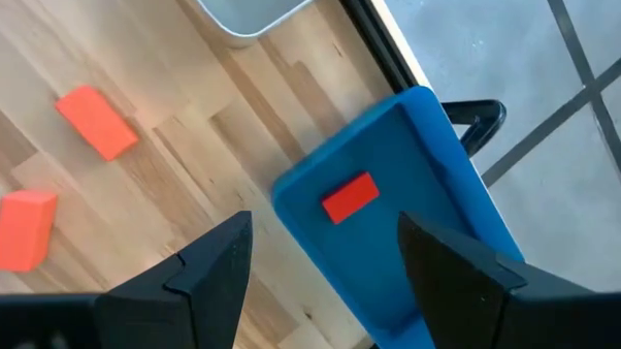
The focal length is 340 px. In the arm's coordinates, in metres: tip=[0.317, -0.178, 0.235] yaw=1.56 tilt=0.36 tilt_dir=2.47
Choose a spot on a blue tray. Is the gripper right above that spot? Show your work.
Blue tray: at (414, 165)
Spot straight below the gripper: (255, 165)
Gap right in the picture ≈ 0.188 m
Gap up in the picture ≈ -0.003 m
Picture right, in the arm's axes = (cos(yaw), sin(yaw)) = (cos(1.56), sin(1.56)) = (0.011, 1.000)
Picture up, in the arm's axes = (-sin(yaw), cos(yaw)) = (-1.000, 0.011)
Move = gap right × picture right + gap up × picture up = 0.188 × (0.011, 1.000) + (-0.003) × (-1.000, 0.011) = (0.005, 0.188) m
New position = tip + move = (0.317, -0.178) + (0.005, 0.188) = (0.322, 0.010) m
Distance to move = √(0.005² + 0.188²) = 0.188 m
Lined up (within 0.02 m)? 0.188 ≥ 0.02, so no
